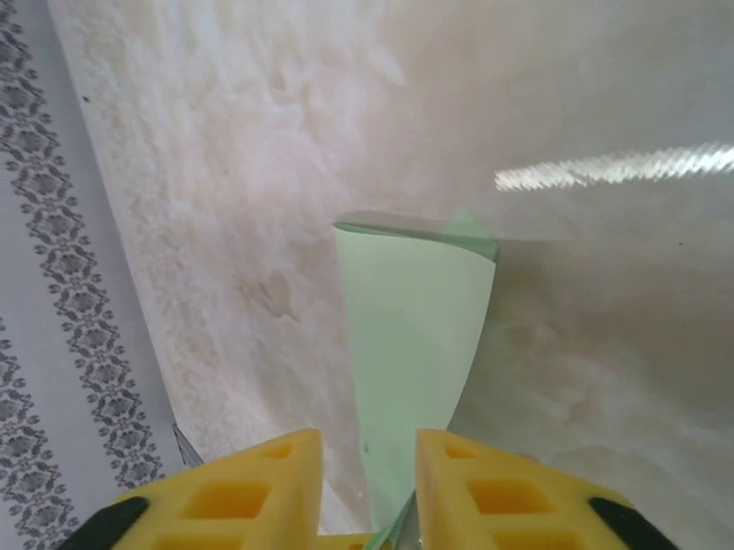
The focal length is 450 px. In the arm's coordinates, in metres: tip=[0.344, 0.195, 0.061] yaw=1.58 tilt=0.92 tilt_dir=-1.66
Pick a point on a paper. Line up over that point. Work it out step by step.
Paper: at (416, 291)
Going straight down, the gripper lands at: (523, 365)
Offset right in the picture ≈ -0.042 m
Offset up in the picture ≈ 0.008 m
Picture right, in the arm's axes = (cos(yaw), sin(yaw)) = (cos(1.58), sin(1.58)) = (-0.009, 1.000)
Picture up, in the arm's axes = (-sin(yaw), cos(yaw)) = (-1.000, -0.009)
Move = offset right · picture right + offset up · picture up = -0.042 · (-0.009, 1.000) + 0.008 · (-1.000, -0.009) = (-0.008, -0.042) m
Goal = tip + move = (0.344, 0.195) + (-0.008, -0.042) = (0.336, 0.153) m
Length of the move = √((-0.008)² + (-0.042)²) = 0.043 m
Lined up to begin with (within 0.02 m)? 0.043 ≥ 0.02, so no
